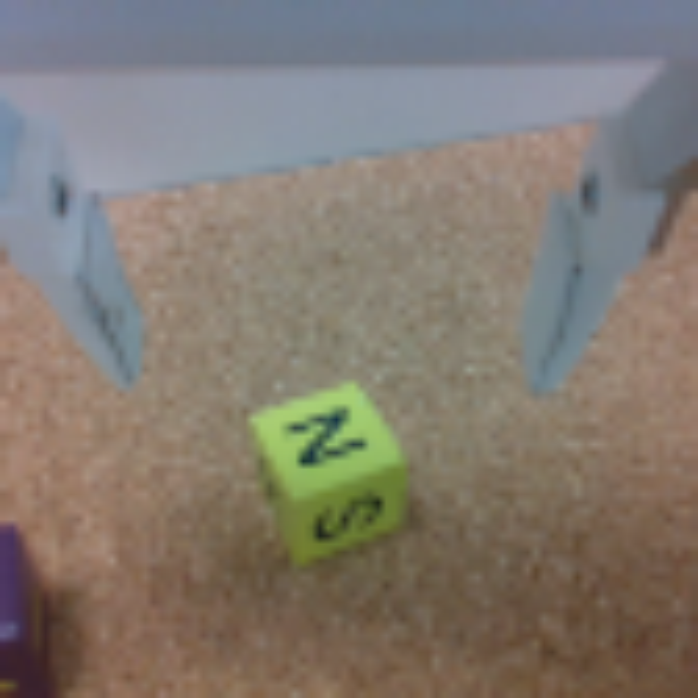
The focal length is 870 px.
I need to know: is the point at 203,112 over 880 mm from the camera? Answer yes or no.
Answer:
No
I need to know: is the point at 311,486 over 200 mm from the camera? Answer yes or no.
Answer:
Yes
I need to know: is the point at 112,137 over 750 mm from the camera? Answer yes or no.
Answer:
No
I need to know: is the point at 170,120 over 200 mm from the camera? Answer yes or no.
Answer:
Yes
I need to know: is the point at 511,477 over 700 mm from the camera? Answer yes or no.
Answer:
No
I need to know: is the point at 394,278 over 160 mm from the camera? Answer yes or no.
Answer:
Yes
